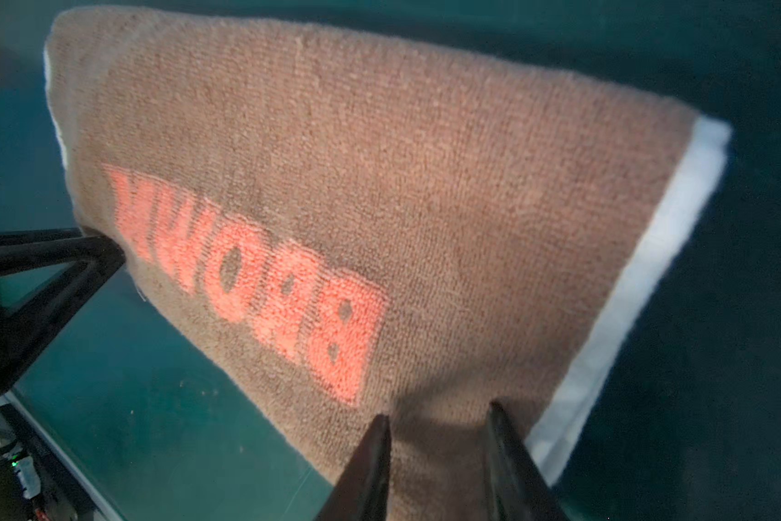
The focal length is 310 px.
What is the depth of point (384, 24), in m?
0.094
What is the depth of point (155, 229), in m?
0.125
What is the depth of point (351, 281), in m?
0.093
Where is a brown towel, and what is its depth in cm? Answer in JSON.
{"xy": [382, 212], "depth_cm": 8.6}
